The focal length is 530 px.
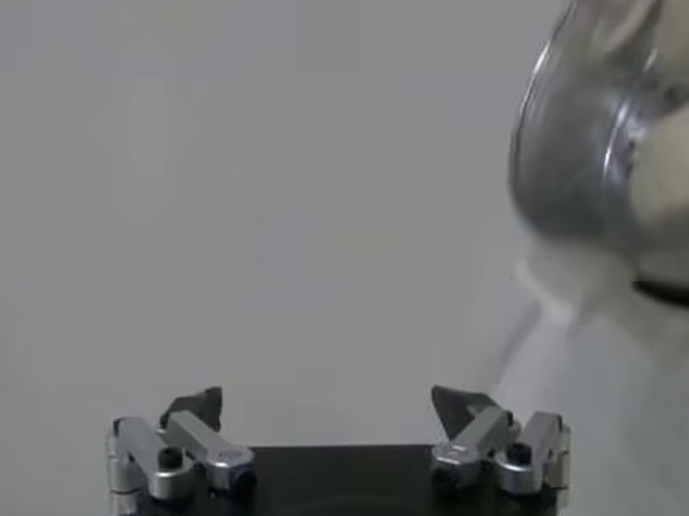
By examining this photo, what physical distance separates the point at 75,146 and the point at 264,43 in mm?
247

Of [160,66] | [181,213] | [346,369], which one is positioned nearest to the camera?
[160,66]

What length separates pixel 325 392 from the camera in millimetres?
671

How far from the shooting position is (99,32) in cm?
55.8

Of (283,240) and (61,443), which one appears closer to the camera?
(283,240)

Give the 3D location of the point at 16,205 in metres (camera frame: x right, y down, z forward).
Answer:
(-0.396, -0.064, 0.602)

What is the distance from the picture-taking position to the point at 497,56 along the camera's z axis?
22.49 inches

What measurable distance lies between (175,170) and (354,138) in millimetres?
209

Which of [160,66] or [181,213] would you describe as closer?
[160,66]

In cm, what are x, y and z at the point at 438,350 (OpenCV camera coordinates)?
(11.5, 11.5, 66.0)

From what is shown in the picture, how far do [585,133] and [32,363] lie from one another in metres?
0.680

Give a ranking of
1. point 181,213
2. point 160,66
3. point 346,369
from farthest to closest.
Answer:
point 346,369 → point 181,213 → point 160,66

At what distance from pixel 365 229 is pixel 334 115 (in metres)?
0.132

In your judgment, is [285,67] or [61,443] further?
[61,443]

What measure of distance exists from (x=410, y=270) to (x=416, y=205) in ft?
0.256

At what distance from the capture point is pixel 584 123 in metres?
0.355

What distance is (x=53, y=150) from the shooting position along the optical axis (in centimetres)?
58.8

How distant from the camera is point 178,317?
0.643m

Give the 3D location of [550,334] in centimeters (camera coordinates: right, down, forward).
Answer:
(23.8, 8.9, 62.7)

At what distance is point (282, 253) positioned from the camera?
0.624 metres

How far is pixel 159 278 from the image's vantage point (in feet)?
2.065

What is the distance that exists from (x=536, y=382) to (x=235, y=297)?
0.366 meters

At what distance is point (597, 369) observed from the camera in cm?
51.2
